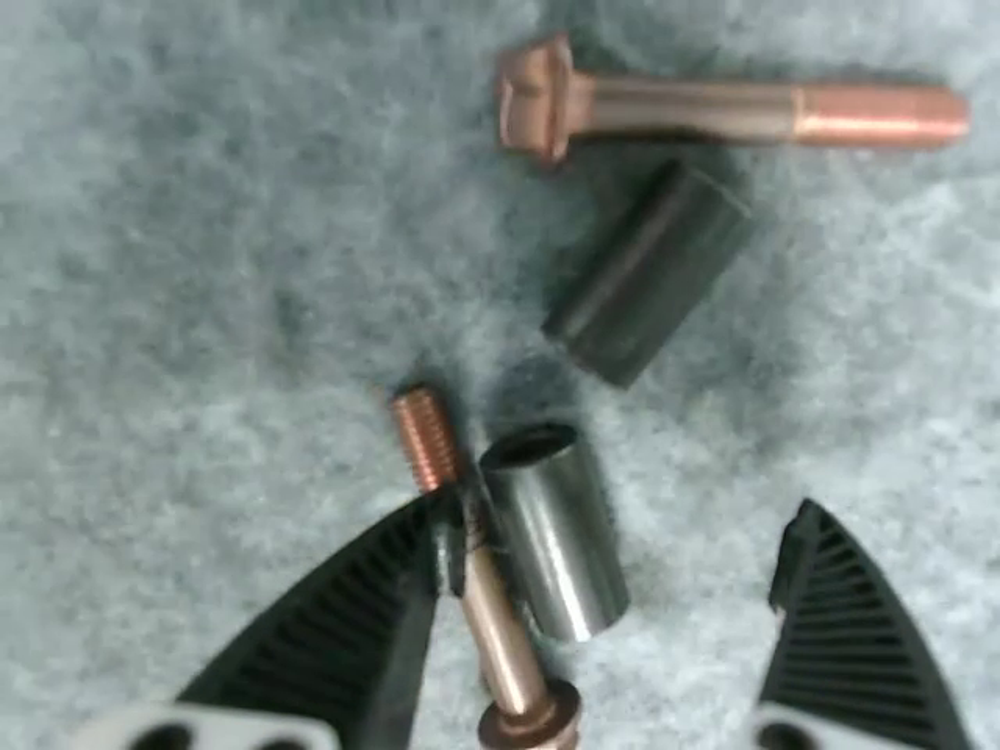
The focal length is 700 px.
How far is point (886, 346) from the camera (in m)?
0.125
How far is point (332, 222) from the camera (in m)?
0.115
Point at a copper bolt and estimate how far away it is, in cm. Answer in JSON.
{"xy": [553, 102], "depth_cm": 10.0}
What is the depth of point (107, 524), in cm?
12.6
